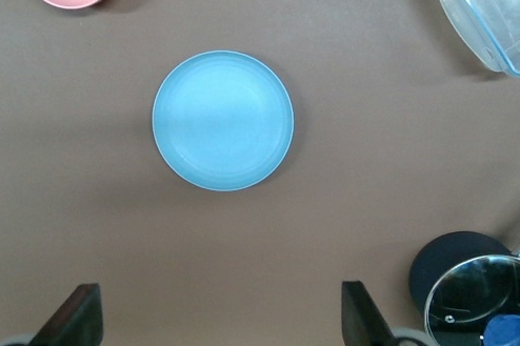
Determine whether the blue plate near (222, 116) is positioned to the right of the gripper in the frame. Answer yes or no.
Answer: No
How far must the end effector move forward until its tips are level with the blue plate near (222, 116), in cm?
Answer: That'd be 43.5 centimeters.
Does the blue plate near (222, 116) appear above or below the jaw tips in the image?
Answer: In the image, the blue plate near (222, 116) is above the jaw tips.
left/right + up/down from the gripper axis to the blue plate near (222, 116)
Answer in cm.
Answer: Move 2.5 centimeters to the left and 4.3 centimeters up.
